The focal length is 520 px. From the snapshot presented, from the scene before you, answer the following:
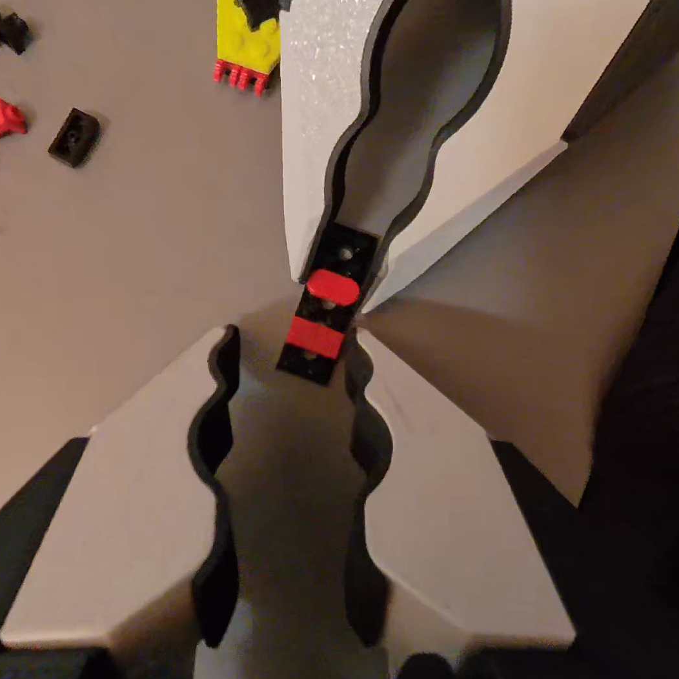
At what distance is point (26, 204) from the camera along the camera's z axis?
0.504 ft

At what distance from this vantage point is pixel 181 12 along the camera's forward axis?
6.82 inches

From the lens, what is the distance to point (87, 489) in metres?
0.08

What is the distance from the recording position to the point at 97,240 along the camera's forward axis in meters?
0.15

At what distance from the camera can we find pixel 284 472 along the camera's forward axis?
0.488 ft

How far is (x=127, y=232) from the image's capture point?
15.6 cm

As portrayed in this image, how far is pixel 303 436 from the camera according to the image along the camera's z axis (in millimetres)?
152

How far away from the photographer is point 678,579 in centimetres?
13.8
